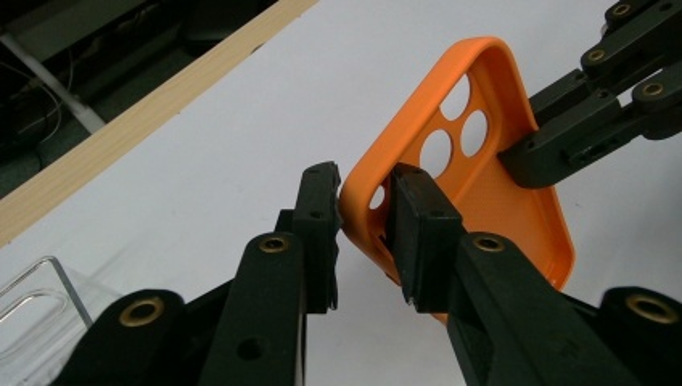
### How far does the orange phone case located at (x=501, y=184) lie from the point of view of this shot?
13.6 centimeters

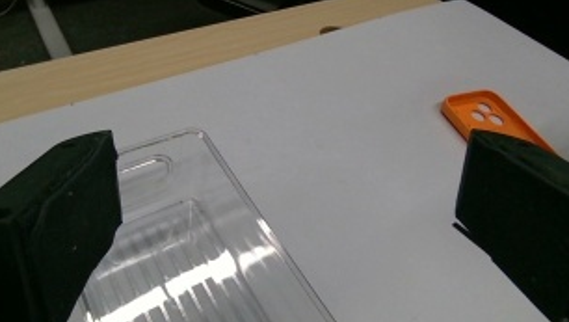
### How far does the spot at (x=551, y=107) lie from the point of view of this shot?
48.1 centimeters

